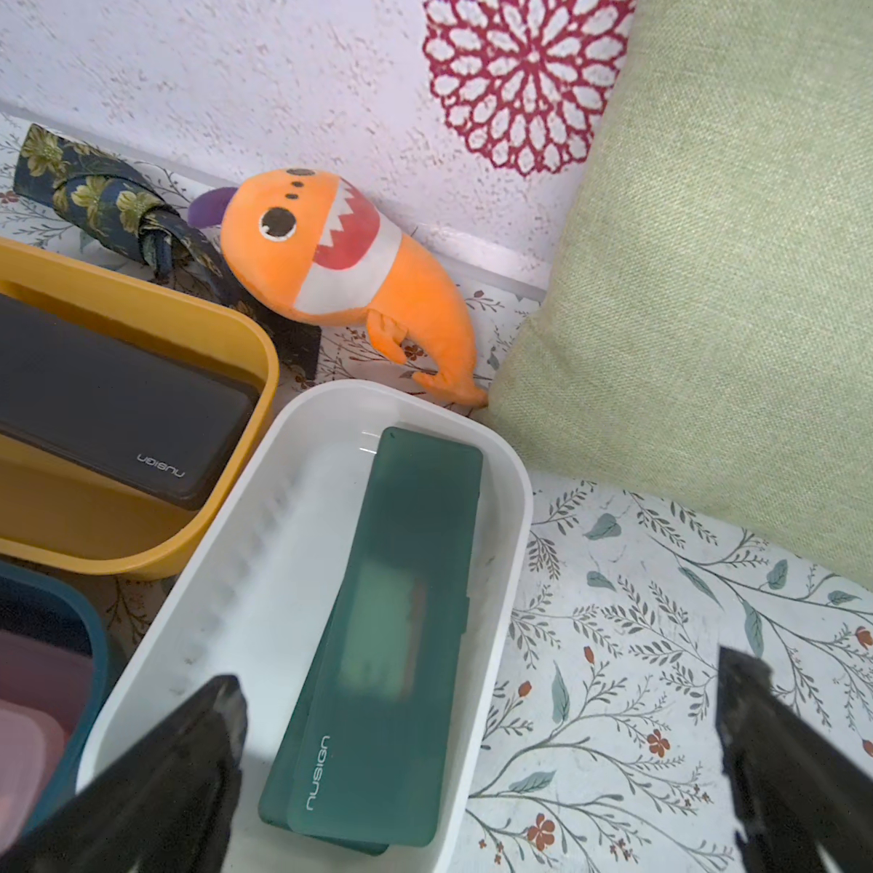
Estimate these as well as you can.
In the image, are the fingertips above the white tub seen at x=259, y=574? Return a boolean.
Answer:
False
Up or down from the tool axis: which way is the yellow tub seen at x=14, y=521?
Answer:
Down
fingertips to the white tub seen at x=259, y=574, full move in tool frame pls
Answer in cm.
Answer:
14.2 centimeters to the left, 12.6 centimeters down, 17.2 centimeters forward
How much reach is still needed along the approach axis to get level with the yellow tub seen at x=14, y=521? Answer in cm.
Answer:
17.2 centimeters
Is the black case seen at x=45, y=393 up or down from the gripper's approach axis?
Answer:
Down
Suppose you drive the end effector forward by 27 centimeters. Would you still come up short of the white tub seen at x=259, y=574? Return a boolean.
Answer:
False
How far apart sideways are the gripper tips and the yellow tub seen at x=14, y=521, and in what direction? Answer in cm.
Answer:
28.1 centimeters to the left
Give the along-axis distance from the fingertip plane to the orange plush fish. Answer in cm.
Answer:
29.6 centimeters
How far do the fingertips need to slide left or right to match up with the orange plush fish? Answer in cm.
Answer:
10.8 centimeters to the left
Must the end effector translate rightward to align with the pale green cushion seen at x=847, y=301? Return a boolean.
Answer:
True
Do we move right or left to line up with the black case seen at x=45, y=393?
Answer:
Left
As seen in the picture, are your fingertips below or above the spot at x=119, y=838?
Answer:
Above
